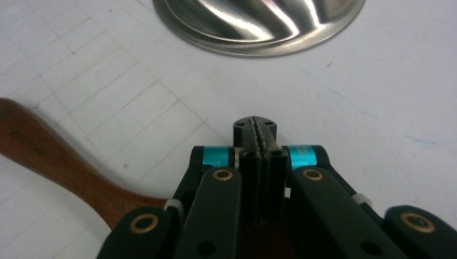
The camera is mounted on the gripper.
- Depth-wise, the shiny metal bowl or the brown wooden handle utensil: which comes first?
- the brown wooden handle utensil
